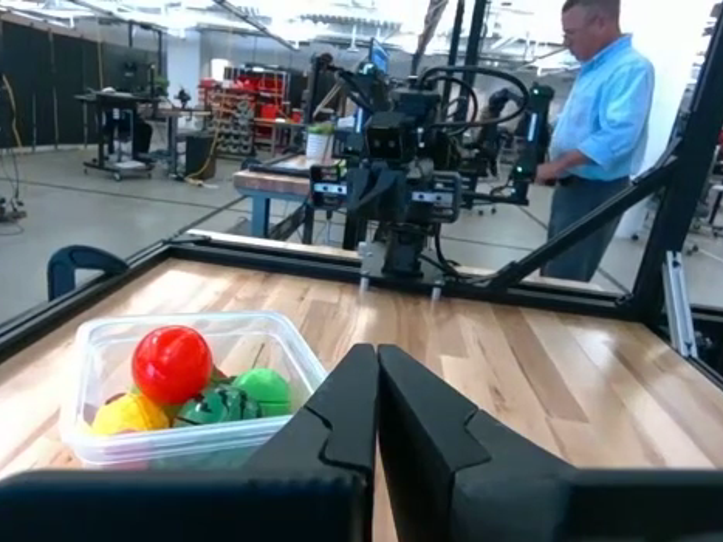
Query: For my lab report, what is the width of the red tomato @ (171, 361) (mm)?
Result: 52mm
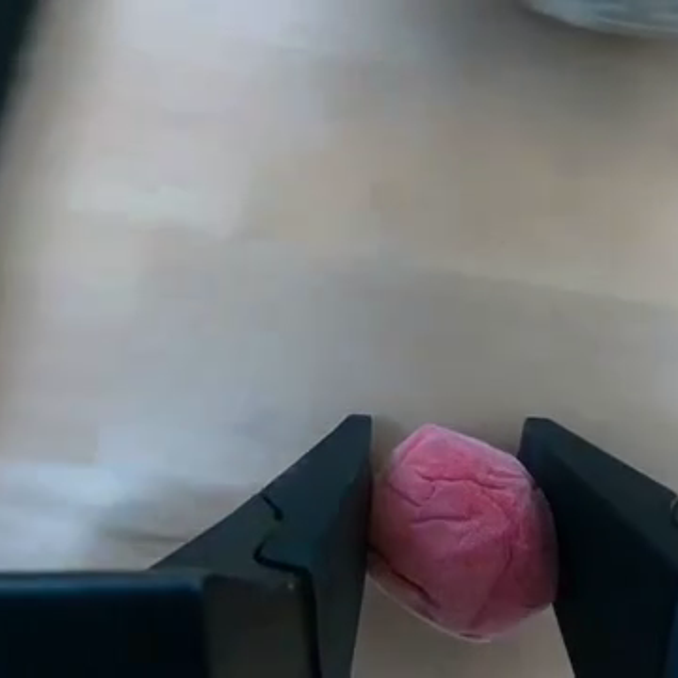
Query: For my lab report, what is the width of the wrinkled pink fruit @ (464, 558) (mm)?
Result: 29mm
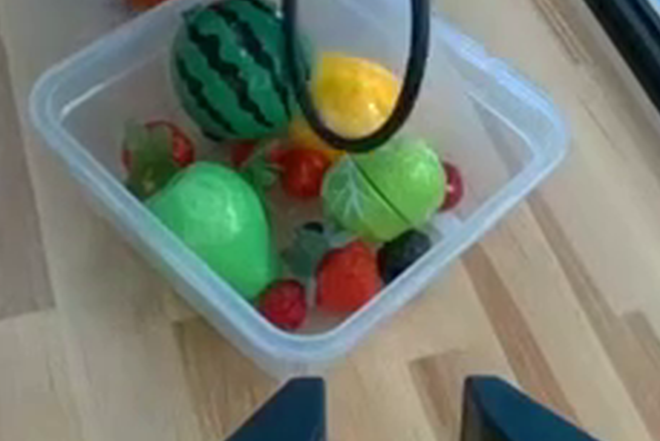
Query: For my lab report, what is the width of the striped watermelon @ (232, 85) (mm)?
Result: 49mm
